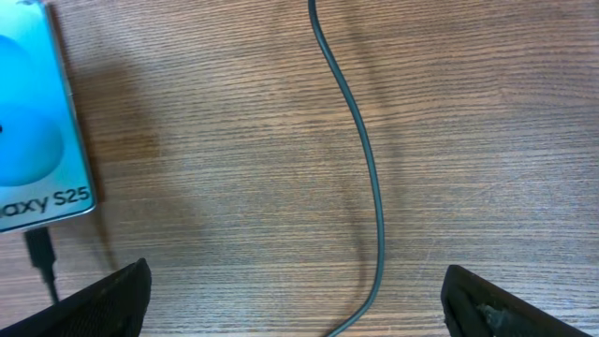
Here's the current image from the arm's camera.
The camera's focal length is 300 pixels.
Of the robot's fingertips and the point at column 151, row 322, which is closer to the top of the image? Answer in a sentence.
The robot's fingertips are nearer the top of the image than the point at column 151, row 322.
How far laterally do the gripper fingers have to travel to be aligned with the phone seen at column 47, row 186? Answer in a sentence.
Lining my fingers up with the phone seen at column 47, row 186 takes a sideways move of 0.163 m left.
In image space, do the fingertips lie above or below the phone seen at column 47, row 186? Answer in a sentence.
In the picture, the fingertips are below the phone seen at column 47, row 186.
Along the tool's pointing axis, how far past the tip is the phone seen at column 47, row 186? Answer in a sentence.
For the fingertips to be even with the phone seen at column 47, row 186, the arm must advance 0.099 m.
